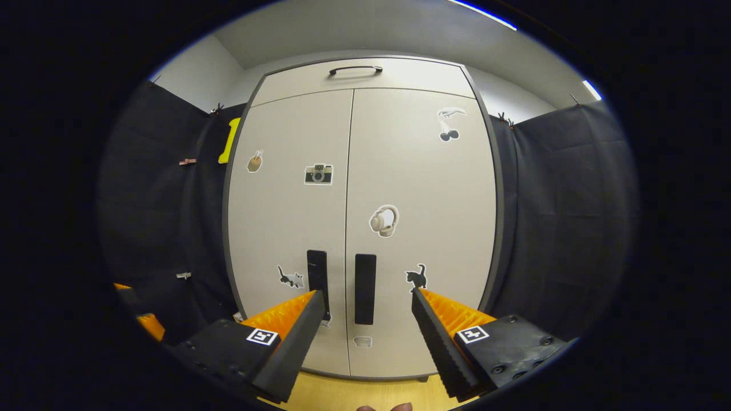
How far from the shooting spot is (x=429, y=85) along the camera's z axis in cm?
27.5

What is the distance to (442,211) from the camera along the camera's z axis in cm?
26.7

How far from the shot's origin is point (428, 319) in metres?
0.097

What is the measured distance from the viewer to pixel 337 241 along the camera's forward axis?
0.936 ft

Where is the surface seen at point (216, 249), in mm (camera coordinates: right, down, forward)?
(-756, 226, 667)

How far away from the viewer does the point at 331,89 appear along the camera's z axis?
11.78 inches

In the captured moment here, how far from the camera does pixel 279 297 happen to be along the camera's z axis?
0.298 m

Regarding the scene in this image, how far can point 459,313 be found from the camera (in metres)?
0.090

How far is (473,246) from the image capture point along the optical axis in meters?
0.259

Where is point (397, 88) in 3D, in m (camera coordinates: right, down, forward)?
(0.060, -0.274, 0.286)

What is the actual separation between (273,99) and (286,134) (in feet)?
0.470

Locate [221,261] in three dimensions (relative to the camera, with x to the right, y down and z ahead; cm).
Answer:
(-73.6, 29.7, 67.4)

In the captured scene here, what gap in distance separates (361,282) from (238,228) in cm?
27.7

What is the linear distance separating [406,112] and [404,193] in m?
0.169

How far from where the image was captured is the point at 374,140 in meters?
0.283

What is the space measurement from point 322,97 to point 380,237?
332mm

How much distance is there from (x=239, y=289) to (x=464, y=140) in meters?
0.568

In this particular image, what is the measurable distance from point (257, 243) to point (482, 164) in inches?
17.38
